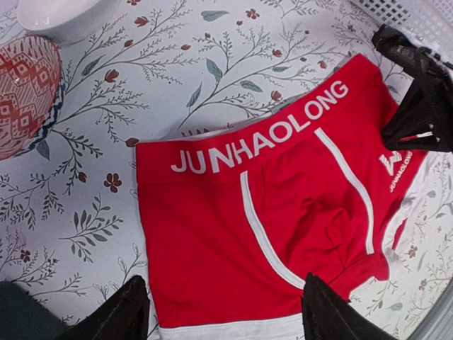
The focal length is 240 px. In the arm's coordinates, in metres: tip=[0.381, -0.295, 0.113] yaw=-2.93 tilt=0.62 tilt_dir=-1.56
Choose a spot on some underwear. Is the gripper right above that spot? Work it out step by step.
Underwear: at (274, 201)
Spot straight below the gripper: (207, 247)
Offset right in the image ≈ 0.057 m
Offset up in the image ≈ 0.039 m
Image right, in the arm's axes = (cos(yaw), sin(yaw)) = (cos(-2.93), sin(-2.93)) = (-0.978, -0.210)
Image up, in the arm's axes = (-sin(yaw), cos(yaw)) = (0.210, -0.978)
Move = offset right · image right + offset up · image up = 0.057 · (-0.978, -0.210) + 0.039 · (0.210, -0.978) = (-0.048, -0.050) m
Target = tip + move = (0.381, -0.295) + (-0.048, -0.050) = (0.333, -0.345) m
Length of the move = √((-0.048)² + (-0.050)²) = 0.069 m
Lined up (within 0.02 m)? 0.069 ≥ 0.02, so no
